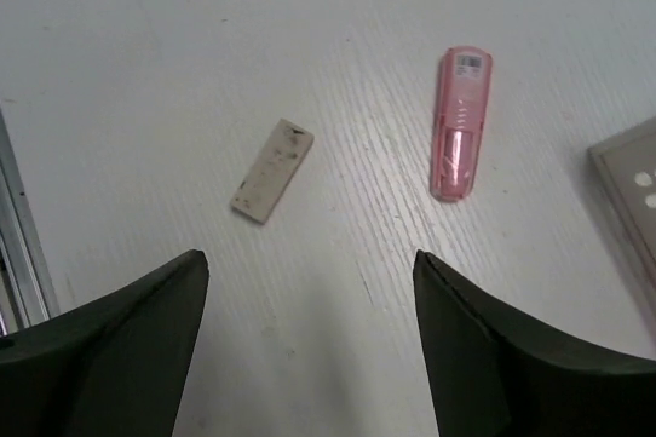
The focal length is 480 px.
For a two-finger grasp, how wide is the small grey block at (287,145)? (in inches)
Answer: About 0.8 inches
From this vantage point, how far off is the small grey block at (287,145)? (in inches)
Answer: About 9.9 inches
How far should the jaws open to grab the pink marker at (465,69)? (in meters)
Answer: About 0.025 meters
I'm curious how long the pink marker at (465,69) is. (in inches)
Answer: About 3.4 inches
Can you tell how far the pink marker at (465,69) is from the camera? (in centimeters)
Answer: About 25.6 centimeters
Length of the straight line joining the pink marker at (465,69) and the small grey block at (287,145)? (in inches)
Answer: About 4.1 inches
